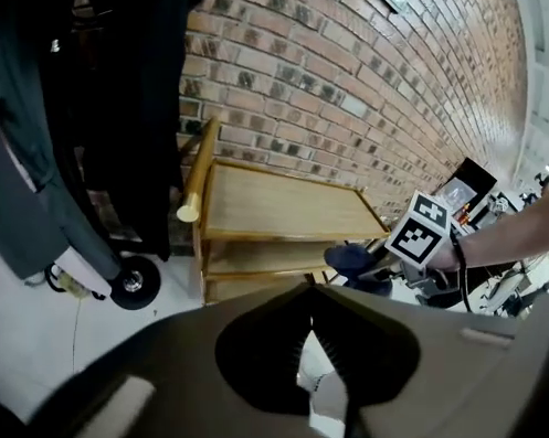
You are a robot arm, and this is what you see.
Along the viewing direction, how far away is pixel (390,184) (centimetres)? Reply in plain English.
Relative to the camera, pixel (390,184) sits at a depth of 86.3cm.
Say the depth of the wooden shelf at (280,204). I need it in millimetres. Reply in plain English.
The camera is separated from the wooden shelf at (280,204) by 494mm.
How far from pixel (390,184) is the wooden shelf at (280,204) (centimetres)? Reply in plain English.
The direct distance between the wooden shelf at (280,204) and pixel (390,184) works out to 80.5cm.
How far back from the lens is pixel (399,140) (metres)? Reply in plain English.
Pixel (399,140) lies at roughly 0.620m from the camera.
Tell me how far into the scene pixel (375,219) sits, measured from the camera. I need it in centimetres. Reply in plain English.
Pixel (375,219) appears at a camera distance of 61.1cm.
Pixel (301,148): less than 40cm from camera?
no
